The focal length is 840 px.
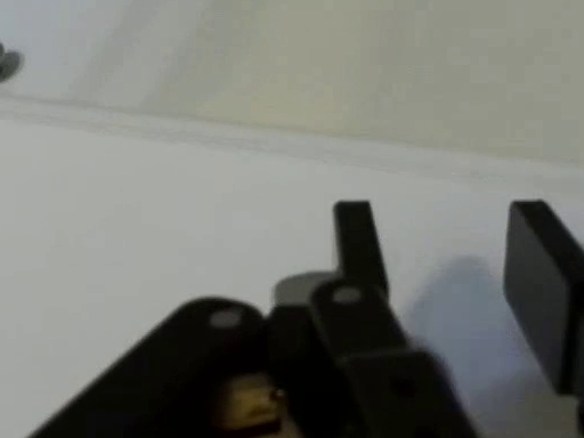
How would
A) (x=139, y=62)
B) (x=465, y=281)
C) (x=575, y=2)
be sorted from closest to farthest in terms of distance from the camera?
(x=465, y=281)
(x=575, y=2)
(x=139, y=62)

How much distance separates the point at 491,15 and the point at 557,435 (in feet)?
1.255

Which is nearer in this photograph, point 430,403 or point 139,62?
point 430,403

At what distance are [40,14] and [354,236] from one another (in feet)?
1.766

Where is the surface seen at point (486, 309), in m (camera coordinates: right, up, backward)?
(0.039, -0.018, -0.170)

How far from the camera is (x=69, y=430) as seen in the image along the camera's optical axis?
0.322 feet

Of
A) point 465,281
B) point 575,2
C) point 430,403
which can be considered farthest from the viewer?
point 575,2

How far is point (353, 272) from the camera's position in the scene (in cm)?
13.8

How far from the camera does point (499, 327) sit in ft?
0.554

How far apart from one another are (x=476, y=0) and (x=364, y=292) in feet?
1.373

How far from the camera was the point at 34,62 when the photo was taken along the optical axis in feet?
1.972

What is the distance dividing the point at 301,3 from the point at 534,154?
192mm

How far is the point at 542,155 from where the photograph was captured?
1.470 ft

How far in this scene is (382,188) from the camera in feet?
0.608

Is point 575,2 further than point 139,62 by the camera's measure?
No

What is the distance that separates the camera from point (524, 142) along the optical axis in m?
0.455

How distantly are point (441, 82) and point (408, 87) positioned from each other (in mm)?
20

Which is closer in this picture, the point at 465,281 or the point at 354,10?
the point at 465,281

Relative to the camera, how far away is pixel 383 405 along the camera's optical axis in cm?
9.5

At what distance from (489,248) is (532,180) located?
0.020m

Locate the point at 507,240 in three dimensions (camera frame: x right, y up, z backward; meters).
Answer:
(0.045, -0.004, -0.176)

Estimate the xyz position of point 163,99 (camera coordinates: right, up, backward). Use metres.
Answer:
(-0.084, 0.079, -0.547)

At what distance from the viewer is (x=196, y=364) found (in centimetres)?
11.0
